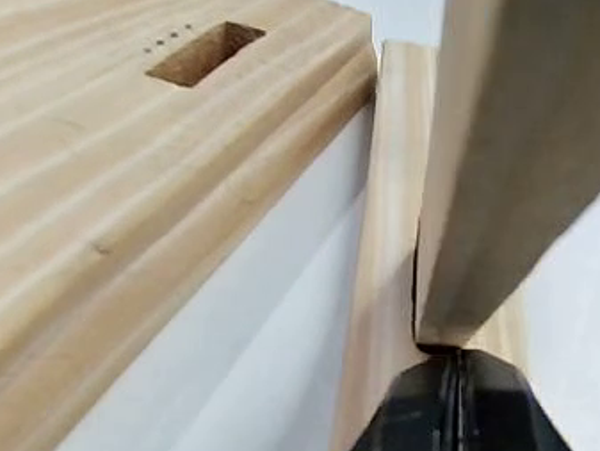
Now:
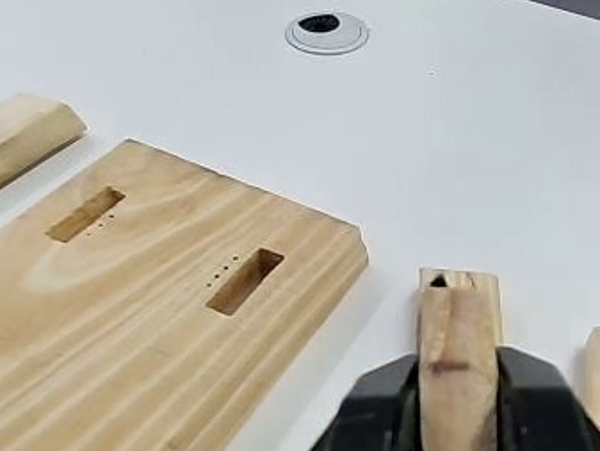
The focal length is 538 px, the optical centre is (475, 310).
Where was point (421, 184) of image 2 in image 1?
[423, 32]
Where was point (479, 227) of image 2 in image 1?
hidden
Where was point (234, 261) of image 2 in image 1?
[186, 29]
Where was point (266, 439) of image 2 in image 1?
[252, 303]
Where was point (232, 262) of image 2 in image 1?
[184, 30]
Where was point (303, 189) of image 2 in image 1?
hidden
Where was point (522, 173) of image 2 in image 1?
hidden
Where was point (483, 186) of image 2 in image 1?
hidden
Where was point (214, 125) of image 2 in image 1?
out of view
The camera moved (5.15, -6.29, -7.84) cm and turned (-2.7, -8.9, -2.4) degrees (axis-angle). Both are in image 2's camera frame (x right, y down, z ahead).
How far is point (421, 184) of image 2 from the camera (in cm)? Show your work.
In image 1: (423, 32)
Lens distortion: small
Without the rotation = (423, 32) rotated by (2.7, 8.9, 2.4) degrees = (519, -1)
Disparity in y = -1 - 184 = -185 px
Pixels from centre = -1 - 310 = -311 px
Depth = (focal length * move down - pixels from centre * move ahead) / disparity = (538 * (-6.29) - (-311) * (-7.84)) / (-185) = (-3384.02 - 2438.24) / (-185) = -5822.26 / (-185) = 31.5 cm
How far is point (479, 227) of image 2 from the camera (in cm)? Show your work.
In image 1: hidden, so can't triangulate
Depth by eye: about 29.9 cm
